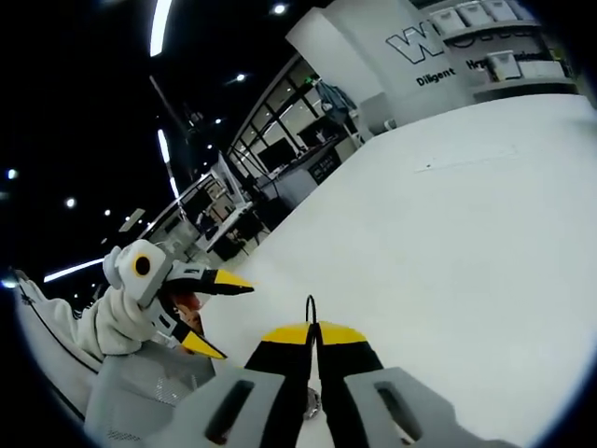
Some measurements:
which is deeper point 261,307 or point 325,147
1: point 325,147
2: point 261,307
1
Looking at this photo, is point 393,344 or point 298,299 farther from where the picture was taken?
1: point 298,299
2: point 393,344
1
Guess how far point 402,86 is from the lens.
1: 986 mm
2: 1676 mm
2
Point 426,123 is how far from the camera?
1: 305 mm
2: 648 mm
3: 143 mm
2
